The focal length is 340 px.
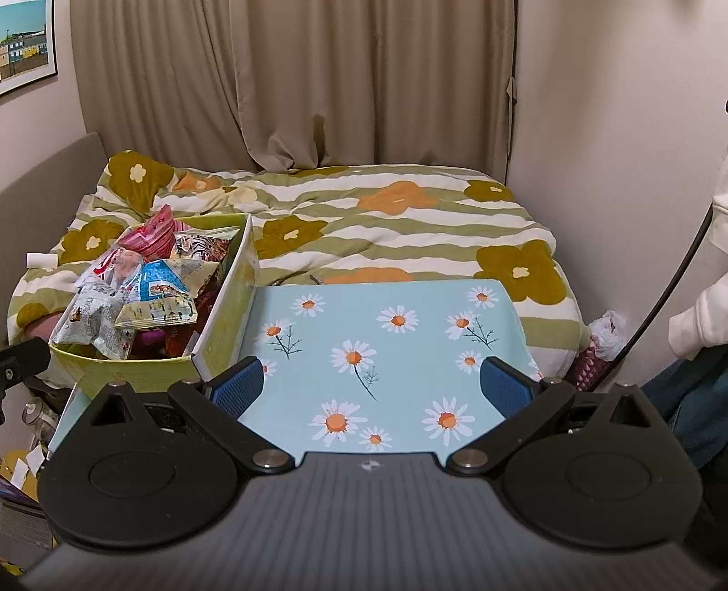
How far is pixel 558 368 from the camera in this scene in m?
0.723

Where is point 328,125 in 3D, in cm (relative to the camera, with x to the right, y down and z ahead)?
(-17.0, -67.9, 135.4)

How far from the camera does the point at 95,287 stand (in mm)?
320

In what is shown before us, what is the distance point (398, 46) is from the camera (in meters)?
1.215

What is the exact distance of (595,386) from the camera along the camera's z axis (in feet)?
2.312

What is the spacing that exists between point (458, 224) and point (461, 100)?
0.715 meters

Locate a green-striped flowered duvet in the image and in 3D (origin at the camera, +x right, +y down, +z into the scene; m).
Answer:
(410, 227), at (0.132, -0.170, 1.051)

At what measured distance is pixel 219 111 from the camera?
132.0 cm

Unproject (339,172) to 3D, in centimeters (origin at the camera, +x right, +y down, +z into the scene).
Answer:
(-11.6, -43.9, 131.0)

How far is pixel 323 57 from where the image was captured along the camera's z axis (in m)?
1.174

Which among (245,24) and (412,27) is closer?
(245,24)

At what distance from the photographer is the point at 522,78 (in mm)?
1194

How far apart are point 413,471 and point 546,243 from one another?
1022mm

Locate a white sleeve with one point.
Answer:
(703, 314)

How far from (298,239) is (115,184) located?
0.863 metres

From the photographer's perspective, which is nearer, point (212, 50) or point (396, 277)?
point (396, 277)

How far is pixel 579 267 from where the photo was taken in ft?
3.333

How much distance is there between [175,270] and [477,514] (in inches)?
15.09

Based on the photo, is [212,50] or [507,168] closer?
[212,50]
